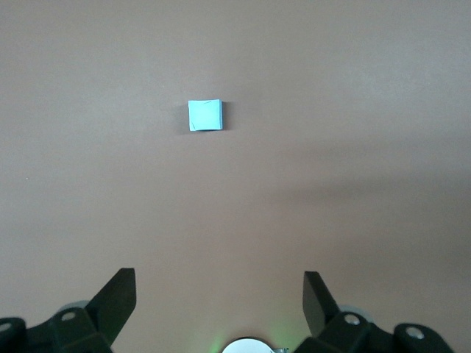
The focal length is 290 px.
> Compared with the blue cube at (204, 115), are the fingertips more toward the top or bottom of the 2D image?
The fingertips are closer to the bottom edge than the blue cube at (204, 115).
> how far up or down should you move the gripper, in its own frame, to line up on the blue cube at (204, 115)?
Target offset 154 millimeters up.
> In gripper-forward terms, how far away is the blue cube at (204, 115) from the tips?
415 millimeters or so.
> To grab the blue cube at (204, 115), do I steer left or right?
Looks like left.
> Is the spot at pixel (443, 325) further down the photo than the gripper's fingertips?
Yes.
